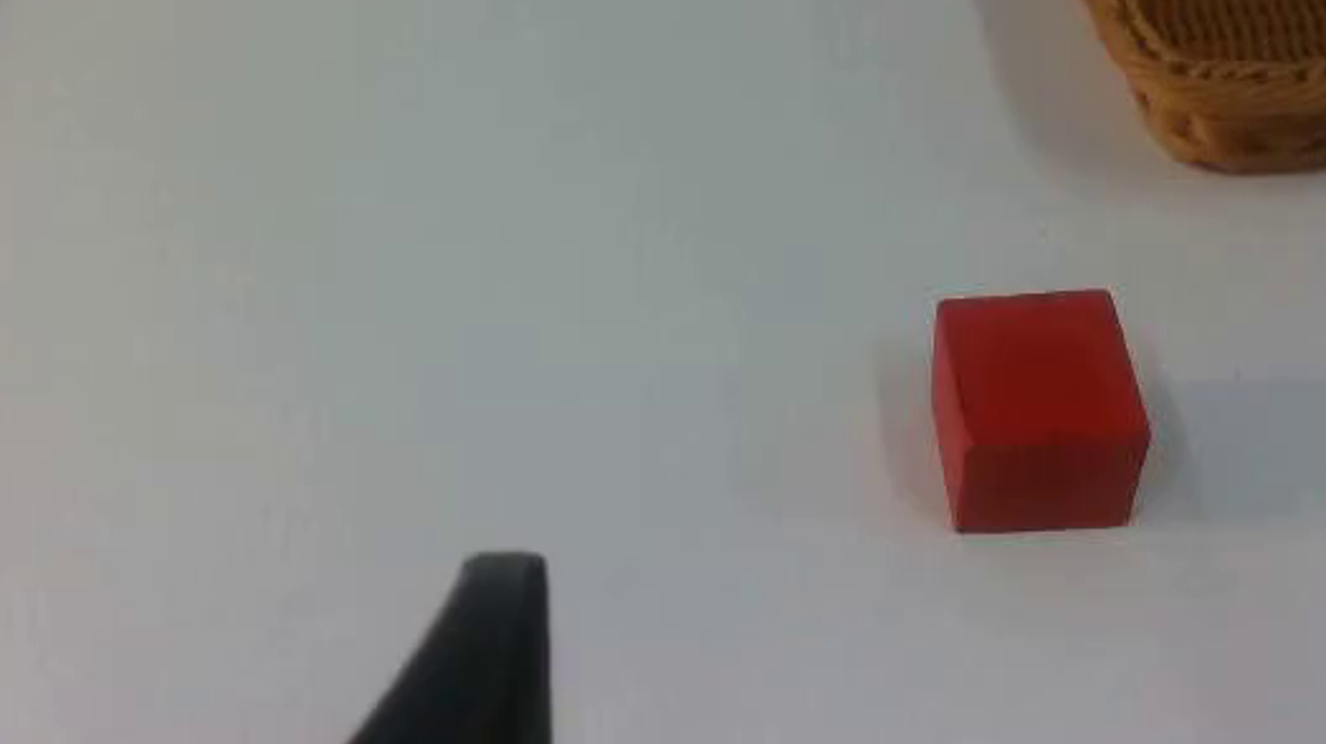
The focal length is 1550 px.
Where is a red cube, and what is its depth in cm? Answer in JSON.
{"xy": [1038, 398], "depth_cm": 41.8}
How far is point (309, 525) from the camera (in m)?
0.480
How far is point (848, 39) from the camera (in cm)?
59.4
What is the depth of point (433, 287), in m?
0.538
